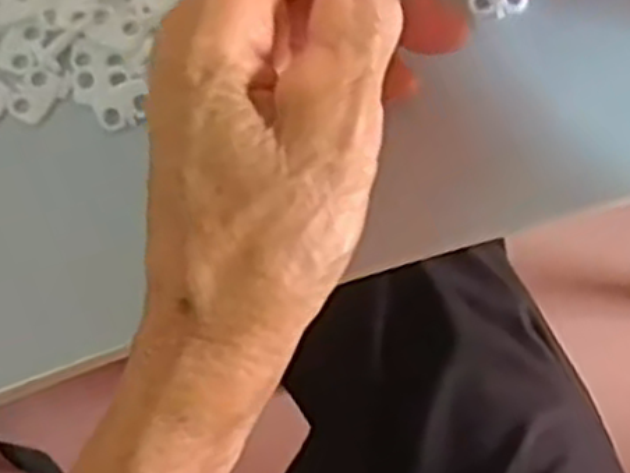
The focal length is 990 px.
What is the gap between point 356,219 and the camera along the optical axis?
23.9 cm

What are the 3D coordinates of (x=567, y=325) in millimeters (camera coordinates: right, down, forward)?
(262, 93, 1028)

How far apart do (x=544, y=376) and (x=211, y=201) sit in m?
0.262

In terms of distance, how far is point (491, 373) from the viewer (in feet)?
1.424

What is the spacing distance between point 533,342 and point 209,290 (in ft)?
0.850

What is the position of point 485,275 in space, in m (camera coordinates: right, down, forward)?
(0.079, 0.018, 0.459)

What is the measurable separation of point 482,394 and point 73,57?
0.226 m

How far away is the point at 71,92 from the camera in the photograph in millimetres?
309

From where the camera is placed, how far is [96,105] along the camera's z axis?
30.5 centimetres

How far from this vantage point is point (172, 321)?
23.4cm

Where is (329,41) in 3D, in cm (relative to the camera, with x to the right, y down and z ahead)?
(0.3, -4.6, 23.6)

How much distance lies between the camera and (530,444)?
42.6cm

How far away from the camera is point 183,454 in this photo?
240mm

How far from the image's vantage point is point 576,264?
1.023 meters

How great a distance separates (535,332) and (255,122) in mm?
266

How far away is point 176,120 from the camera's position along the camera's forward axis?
23.3 cm

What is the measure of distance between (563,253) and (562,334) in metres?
0.084
